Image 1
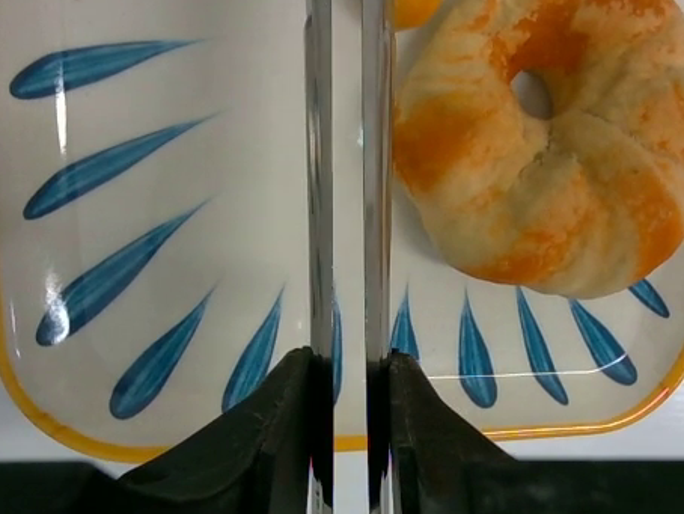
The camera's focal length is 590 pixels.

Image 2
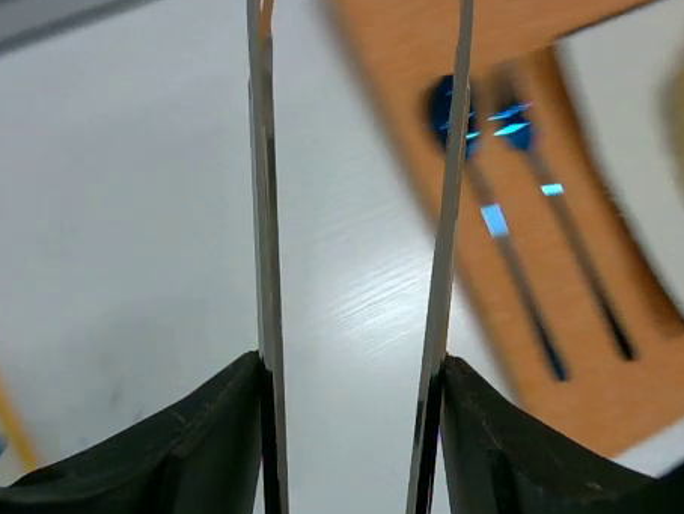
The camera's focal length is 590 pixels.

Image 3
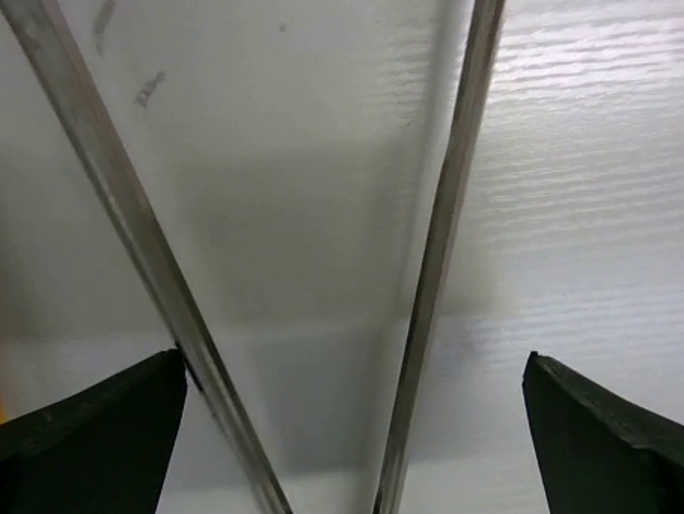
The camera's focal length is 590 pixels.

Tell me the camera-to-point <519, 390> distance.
17.2 centimeters
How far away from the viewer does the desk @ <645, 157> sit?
15.0 centimeters
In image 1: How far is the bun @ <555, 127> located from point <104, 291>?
15.7 centimeters
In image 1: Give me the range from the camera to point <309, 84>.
19.3 centimeters
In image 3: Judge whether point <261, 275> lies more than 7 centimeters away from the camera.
yes
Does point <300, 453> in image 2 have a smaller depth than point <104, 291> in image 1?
no
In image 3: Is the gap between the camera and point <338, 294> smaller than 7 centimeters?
no
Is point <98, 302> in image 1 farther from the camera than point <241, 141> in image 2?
no
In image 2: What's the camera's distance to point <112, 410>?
34.8 centimeters
